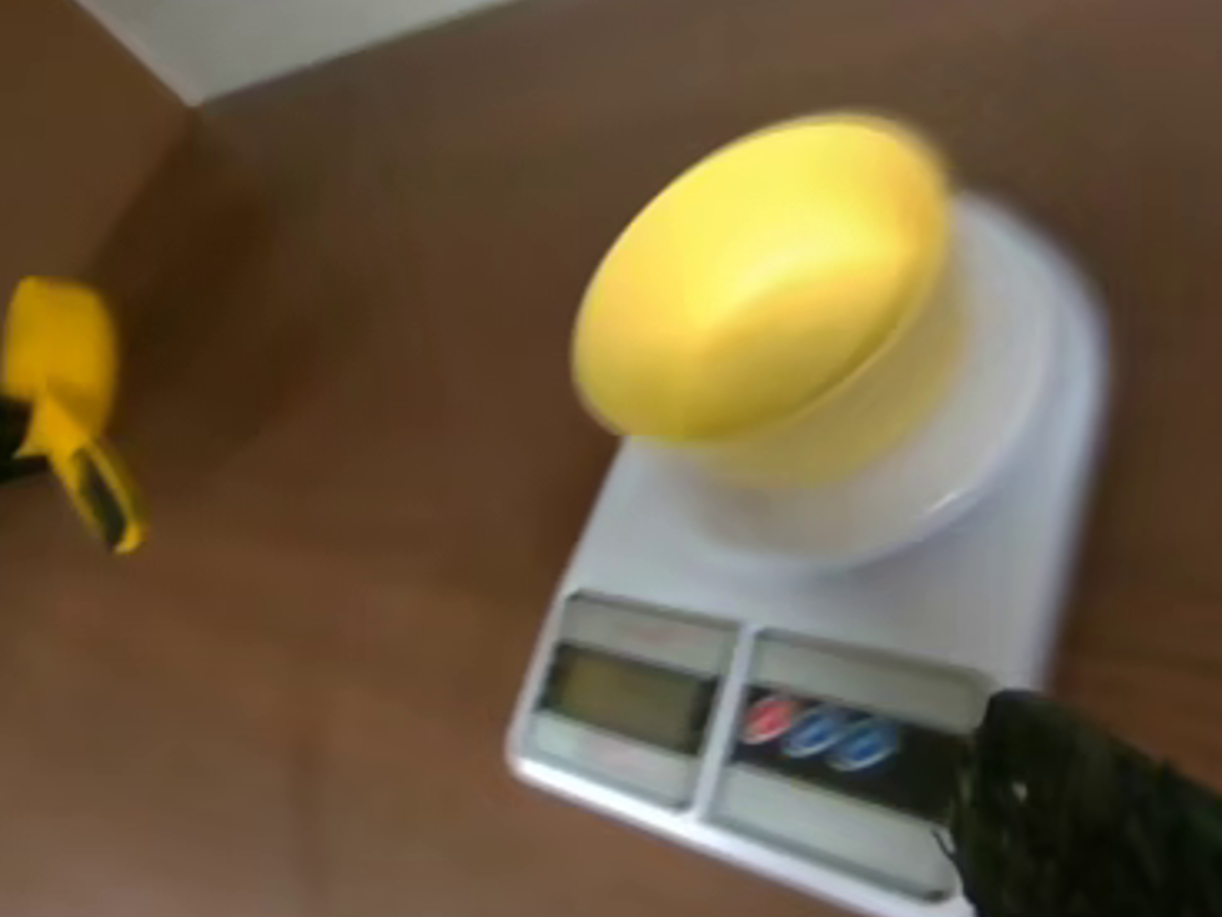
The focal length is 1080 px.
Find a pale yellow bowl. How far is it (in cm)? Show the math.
Location: (772, 327)
Edge pixels: (576, 326), (956, 283)
Size in pixels = sqrt((956 - 576)^2 + (326 - 283)^2) = 382 px
Physical size ≈ 11.6 cm
Distance = focal length * physical size / size in pixels = 1080 * 11.6 / 382 = 32.8 cm
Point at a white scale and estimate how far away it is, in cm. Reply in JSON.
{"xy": [778, 646], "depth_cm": 30.9}
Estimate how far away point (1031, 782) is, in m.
0.085
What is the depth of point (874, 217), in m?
0.336
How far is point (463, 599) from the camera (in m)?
0.430
